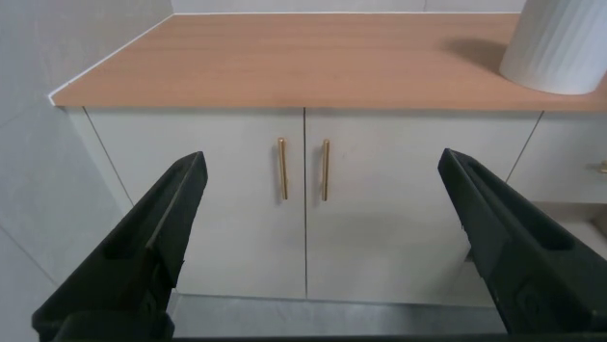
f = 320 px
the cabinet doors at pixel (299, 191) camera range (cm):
62.6
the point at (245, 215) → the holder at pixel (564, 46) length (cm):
60.6
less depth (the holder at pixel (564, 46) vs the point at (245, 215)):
holder at pixel (564, 46)
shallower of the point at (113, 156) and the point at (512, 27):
point at (113, 156)
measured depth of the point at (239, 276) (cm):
85.1
